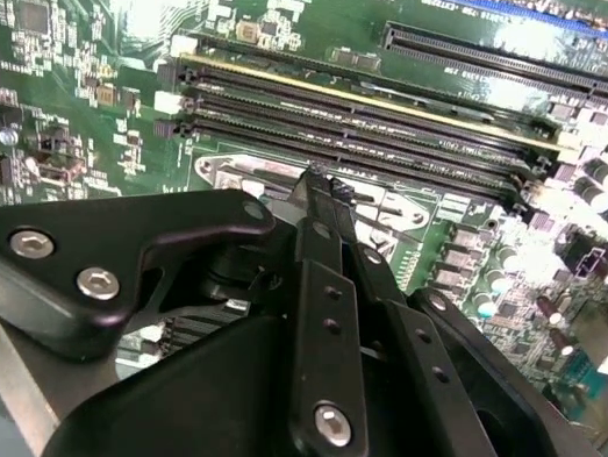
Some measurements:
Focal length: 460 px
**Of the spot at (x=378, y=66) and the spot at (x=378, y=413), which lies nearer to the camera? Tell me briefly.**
Pretty sure it's the spot at (x=378, y=413).

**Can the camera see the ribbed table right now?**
no

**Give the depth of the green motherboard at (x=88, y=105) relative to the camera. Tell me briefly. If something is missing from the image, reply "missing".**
I'd say 18.7 cm.

